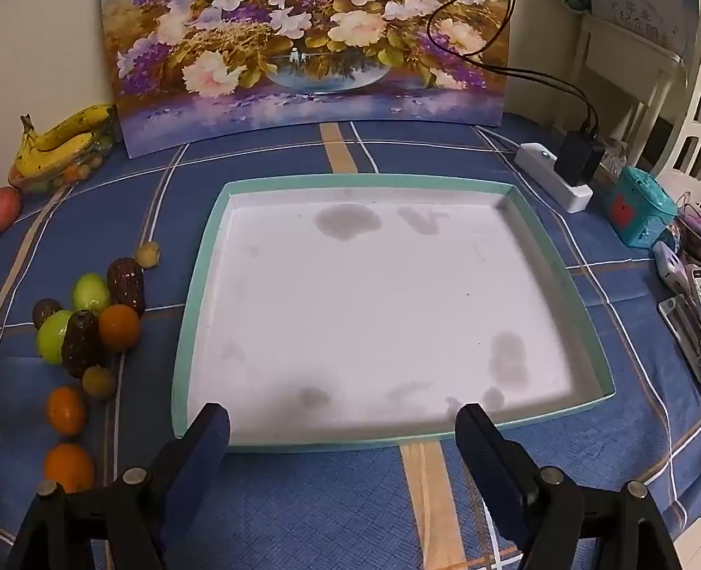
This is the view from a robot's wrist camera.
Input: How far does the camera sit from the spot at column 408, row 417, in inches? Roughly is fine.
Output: The camera is 8 inches from the spot at column 408, row 417.
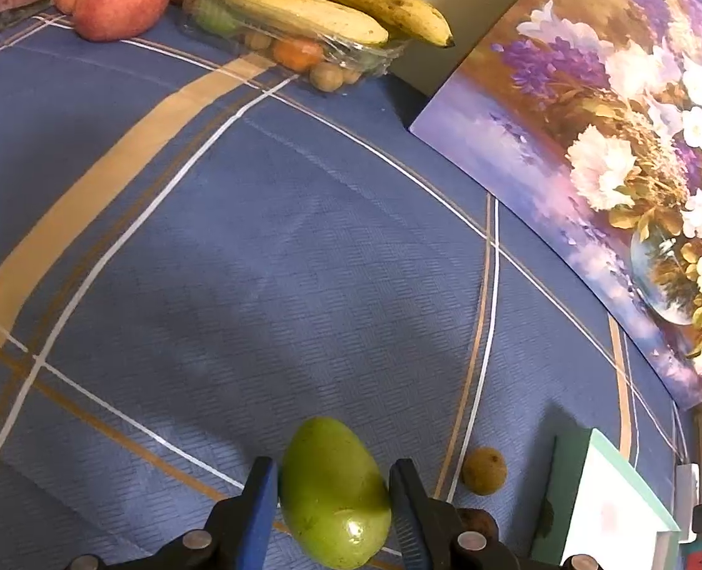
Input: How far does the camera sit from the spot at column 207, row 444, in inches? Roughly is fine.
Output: The camera is 5 inches from the spot at column 207, row 444.
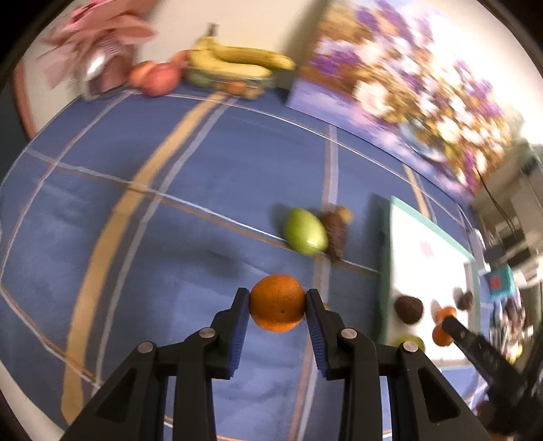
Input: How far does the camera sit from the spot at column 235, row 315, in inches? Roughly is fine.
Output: The camera is 3 inches from the spot at column 235, row 315.
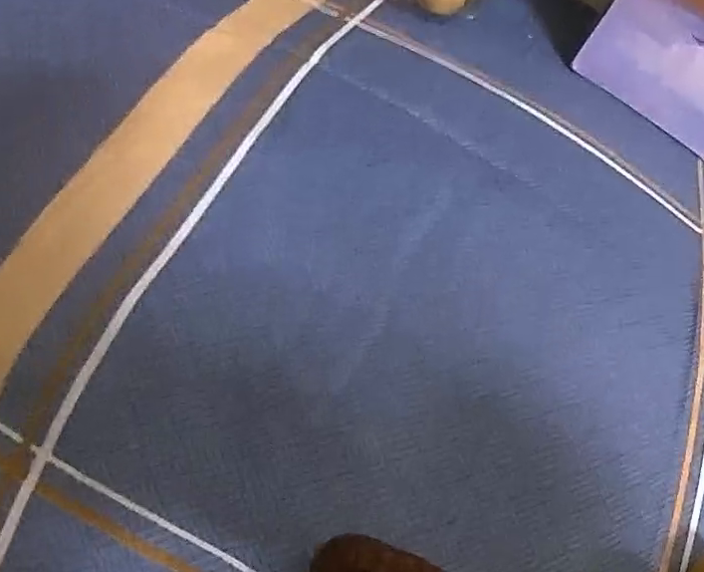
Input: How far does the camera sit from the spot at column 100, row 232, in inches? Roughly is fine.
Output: The camera is 7 inches from the spot at column 100, row 232.
